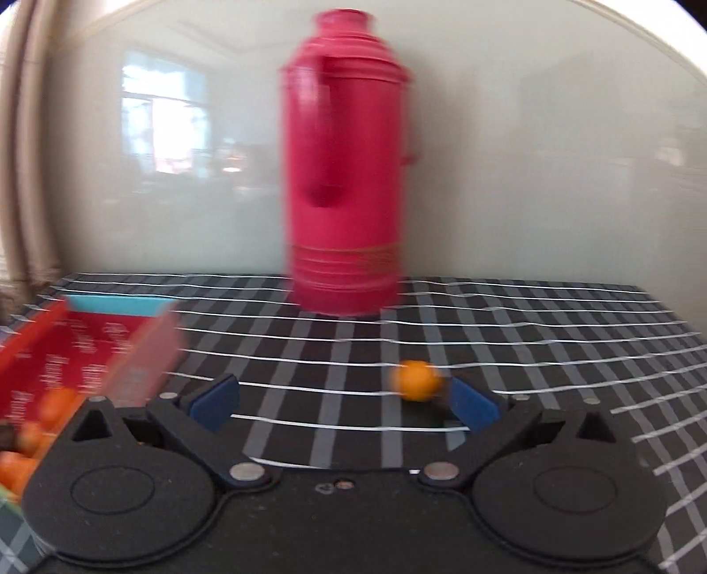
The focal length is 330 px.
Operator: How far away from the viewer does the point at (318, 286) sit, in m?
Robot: 0.363 meters
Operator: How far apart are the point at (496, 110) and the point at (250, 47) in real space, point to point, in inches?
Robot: 14.9 inches
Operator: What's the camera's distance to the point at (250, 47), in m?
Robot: 0.373 meters
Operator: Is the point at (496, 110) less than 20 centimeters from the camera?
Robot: no
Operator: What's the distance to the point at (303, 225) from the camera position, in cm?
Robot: 34.7 centimeters
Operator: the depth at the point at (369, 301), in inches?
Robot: 14.5 inches
